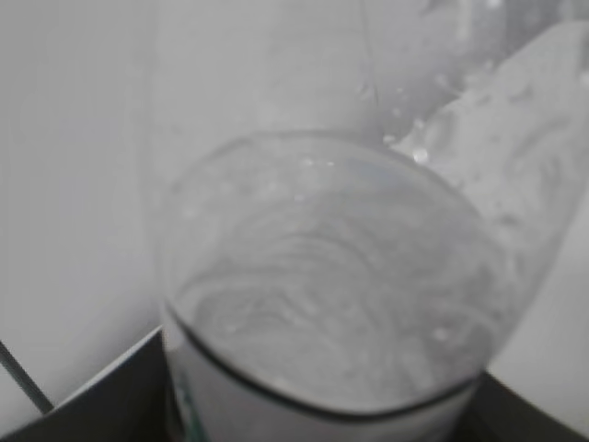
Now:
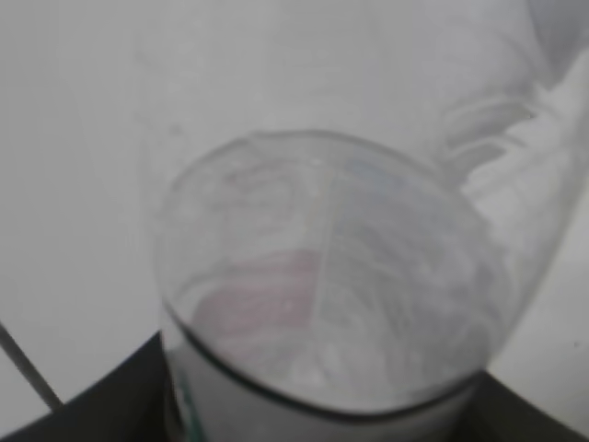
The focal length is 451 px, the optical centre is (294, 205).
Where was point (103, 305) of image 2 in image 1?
[6, 189]
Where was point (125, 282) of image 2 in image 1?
[34, 167]
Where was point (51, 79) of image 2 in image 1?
out of view
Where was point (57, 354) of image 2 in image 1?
out of view
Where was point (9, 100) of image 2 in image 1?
out of view
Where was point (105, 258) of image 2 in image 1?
[11, 137]
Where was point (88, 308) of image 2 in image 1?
out of view
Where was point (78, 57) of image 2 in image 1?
out of view
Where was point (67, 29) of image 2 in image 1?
out of view
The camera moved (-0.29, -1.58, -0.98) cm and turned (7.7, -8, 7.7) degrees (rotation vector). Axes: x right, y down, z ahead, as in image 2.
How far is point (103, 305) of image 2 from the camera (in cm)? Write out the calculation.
In image 1: (6, 189)
Lens distortion: small
Corrected for the turn = (6, 189) rotated by (-7.7, 8, -7.7) degrees = (90, 281)
Parallax in y = 281 - 305 = -24 px
Pixels from centre = 281 - 205 = 76 px
Depth = (focal length × move down - pixels from centre × move ahead) / parallax = (451 × (-1.58) - 76 × (-0.98)) / (-24) = (-712.58 - (-74.48)) / (-24) = -638.1 / (-24) = 26.6 cm
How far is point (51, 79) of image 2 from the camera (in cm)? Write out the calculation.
In image 1: out of view, so can't triangulate
Estimated depth ≈ 25.0 cm
